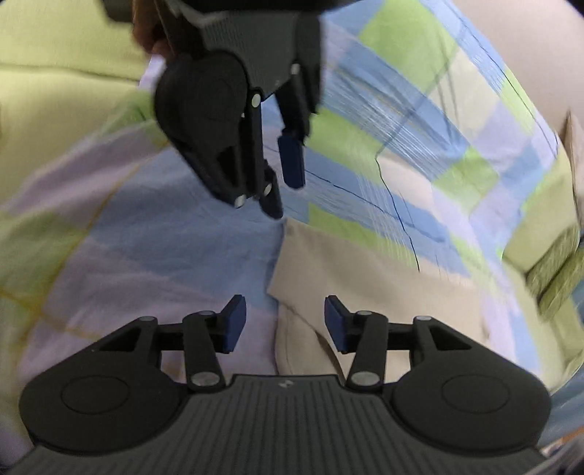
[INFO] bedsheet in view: yes
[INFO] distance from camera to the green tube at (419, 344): no green tube in view
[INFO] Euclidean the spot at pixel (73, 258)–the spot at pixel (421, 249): 40.2 cm
